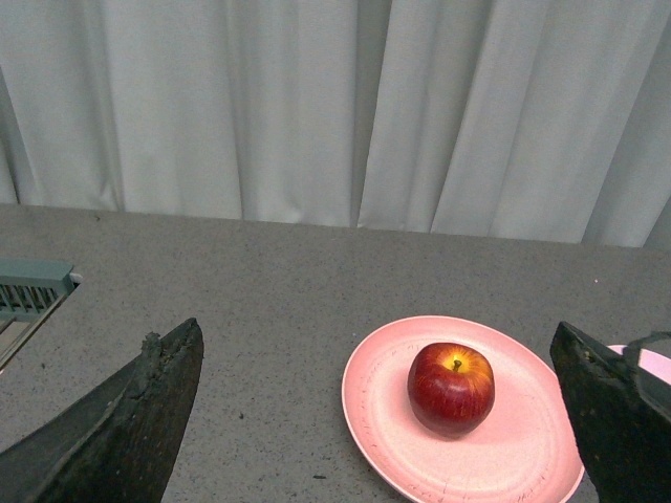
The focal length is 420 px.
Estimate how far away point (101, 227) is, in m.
0.688
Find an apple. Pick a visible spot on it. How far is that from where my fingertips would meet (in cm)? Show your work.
Where the fingertips would meet: at (376, 334), depth: about 10.2 cm
Apple: at (451, 376), depth: about 36.2 cm
Forward = object depth - fingertip depth = 36.2 - 10.2 = 26.0 cm
Right of the fingertips: about 9.1 cm
Down from the fingertips: about 8.5 cm
Total distance = sqrt(forward^2 + right^2 + down^2) = sqrt(26.0^2 + 9.1^2 + 8.5^2) = 28.8 cm
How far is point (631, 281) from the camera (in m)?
0.643
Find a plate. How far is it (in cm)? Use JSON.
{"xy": [520, 456], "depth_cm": 37.6}
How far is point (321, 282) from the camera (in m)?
0.595
